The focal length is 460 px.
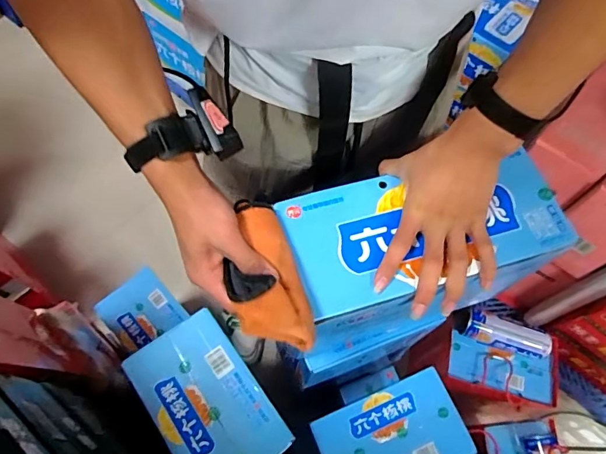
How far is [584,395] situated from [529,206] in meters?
0.999

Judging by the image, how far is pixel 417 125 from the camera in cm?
57.4

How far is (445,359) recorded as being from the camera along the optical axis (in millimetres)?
1020

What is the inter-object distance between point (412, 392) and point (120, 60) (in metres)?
0.610

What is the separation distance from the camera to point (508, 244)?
19.75 inches

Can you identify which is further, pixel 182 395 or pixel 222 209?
pixel 182 395

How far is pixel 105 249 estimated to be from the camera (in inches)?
54.27

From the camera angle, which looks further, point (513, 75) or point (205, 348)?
point (205, 348)

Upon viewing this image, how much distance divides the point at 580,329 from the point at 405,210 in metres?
0.877

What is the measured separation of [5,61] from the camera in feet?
5.641

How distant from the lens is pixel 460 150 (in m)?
0.443

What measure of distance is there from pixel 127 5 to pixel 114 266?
1.086 metres

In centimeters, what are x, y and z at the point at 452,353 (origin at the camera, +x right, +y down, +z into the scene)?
(31.8, 27.1, 97.6)

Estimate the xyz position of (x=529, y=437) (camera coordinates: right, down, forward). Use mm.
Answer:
(440, 411, 891)

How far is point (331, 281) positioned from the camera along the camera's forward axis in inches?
18.10

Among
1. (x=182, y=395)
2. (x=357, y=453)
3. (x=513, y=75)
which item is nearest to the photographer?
(x=513, y=75)

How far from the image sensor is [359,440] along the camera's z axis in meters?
0.682

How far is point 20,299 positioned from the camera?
947 mm

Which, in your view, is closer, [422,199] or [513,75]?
[513,75]

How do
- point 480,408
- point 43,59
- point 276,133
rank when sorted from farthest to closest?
point 43,59
point 480,408
point 276,133

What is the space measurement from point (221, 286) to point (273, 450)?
0.919ft

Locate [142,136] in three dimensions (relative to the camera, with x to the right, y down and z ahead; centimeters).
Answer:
(-14.3, -8.1, 40.8)

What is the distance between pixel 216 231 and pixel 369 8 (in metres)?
0.217
